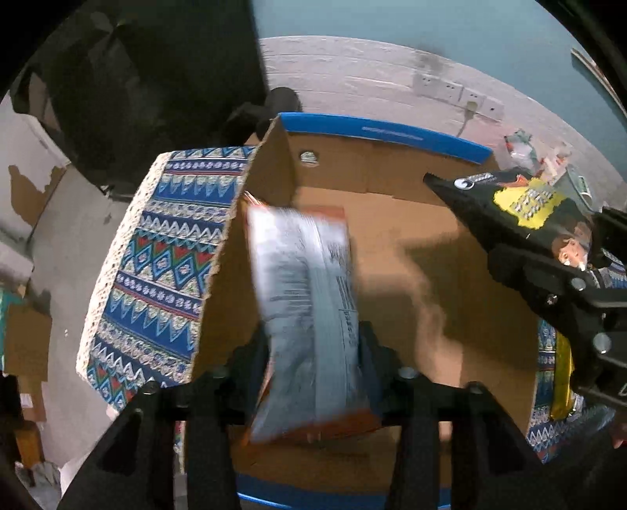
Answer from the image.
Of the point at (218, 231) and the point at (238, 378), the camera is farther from the point at (218, 231).
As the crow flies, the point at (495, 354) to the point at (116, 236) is 491 mm.
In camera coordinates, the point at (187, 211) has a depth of 298 mm.
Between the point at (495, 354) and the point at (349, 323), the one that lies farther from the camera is the point at (495, 354).
